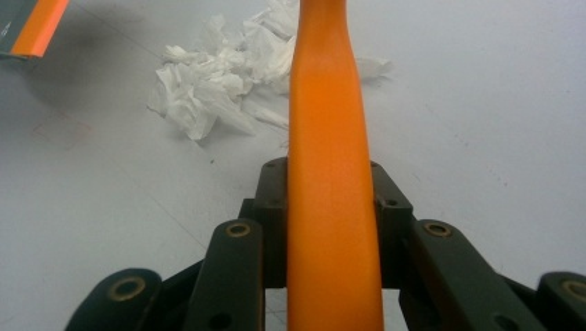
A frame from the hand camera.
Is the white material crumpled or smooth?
Crumpled

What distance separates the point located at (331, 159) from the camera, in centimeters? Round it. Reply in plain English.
Its depth is about 8 cm.

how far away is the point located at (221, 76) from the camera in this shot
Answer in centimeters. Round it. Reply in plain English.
Roughly 23 cm from the viewpoint.

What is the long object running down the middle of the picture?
It is a smooth orange object that looks like a handle.

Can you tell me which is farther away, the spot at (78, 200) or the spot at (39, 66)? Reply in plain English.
My answer is the spot at (39, 66).

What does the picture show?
A black gripper holds an orange handle-like object above a pale surface with crumpled white tissue or thin plastic on it, and part of a grey and orange object shows in a corner.

